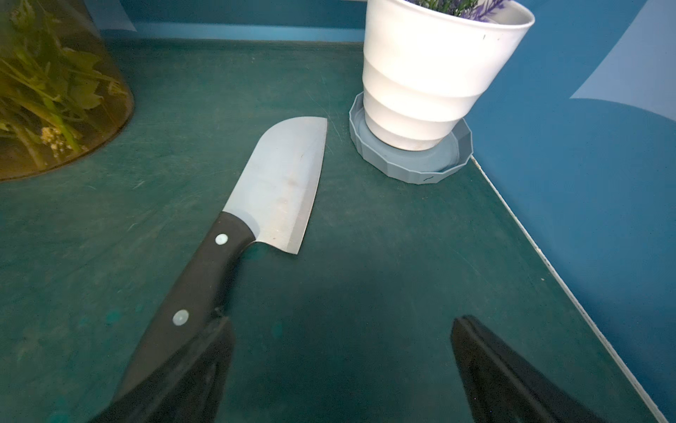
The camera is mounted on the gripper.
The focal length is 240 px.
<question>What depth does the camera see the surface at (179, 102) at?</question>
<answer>26.5 cm from the camera.</answer>
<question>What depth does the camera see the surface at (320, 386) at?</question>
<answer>14.2 cm from the camera.</answer>
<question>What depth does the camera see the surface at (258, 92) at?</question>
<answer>29.7 cm from the camera.</answer>
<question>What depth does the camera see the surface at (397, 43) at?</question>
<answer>18.1 cm from the camera.</answer>
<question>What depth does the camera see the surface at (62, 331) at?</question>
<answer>13.9 cm from the camera.</answer>
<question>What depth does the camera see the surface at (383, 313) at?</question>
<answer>17.1 cm from the camera.</answer>
